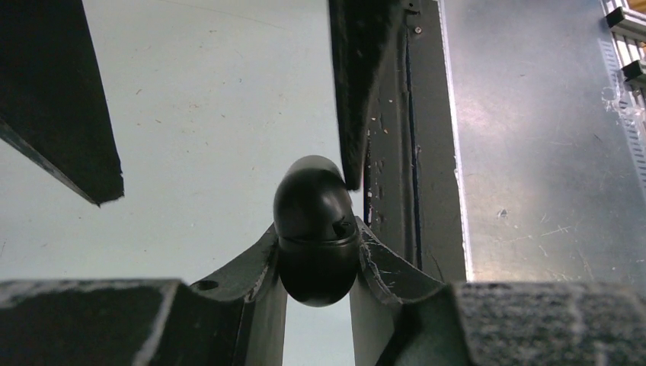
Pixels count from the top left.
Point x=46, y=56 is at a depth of 100 millimeters.
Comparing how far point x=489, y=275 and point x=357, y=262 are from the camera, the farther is point x=489, y=275.
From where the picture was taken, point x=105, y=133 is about 121 millimeters away.
